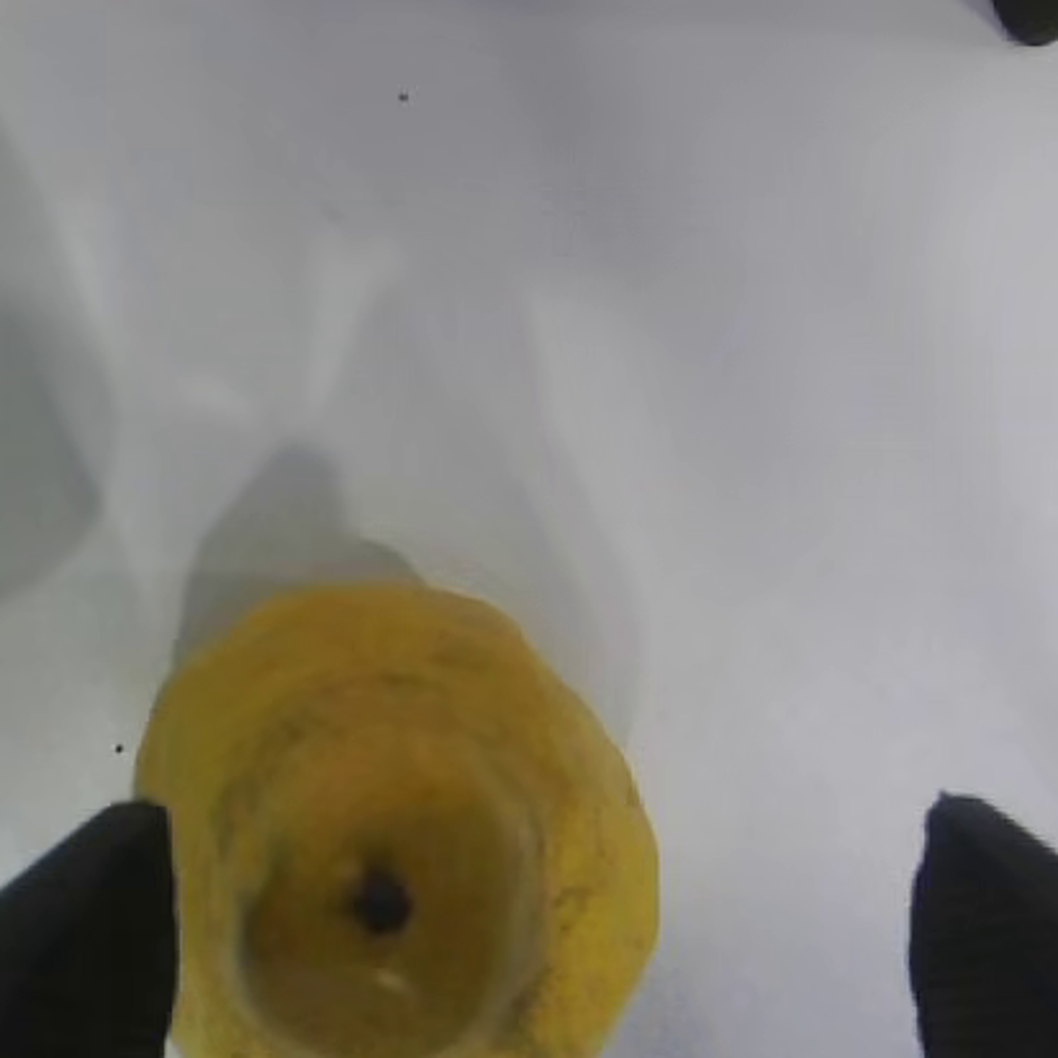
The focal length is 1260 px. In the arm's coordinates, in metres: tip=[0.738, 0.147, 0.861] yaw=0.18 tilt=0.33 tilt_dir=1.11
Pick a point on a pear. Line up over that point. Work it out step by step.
Pear: pixel (396, 871)
Going straight down, the gripper lands at: (533, 871)
Error right in the picture ≈ -0.014 m
Error up in the picture ≈ 0.003 m
Picture right, in the arm's axes = (cos(yaw), sin(yaw)) = (cos(0.18), sin(0.18)) = (0.984, 0.179)
Picture up, in the arm's axes = (-sin(yaw), cos(yaw)) = (-0.179, 0.984)
Move = error right * picture right + error up * picture up = -0.014 * (0.984, 0.179) + 0.003 * (-0.179, 0.984) = (-0.014, 0.000) m
New position = tip + move = (0.738, 0.147) + (-0.014, 0.000) = (0.724, 0.147) m
Distance to move = sqrt((-0.014)^2 + 0.000^2) = 0.014 m
Lined up to begin with (within 0.02 m)? 0.014 < 0.02, so yes
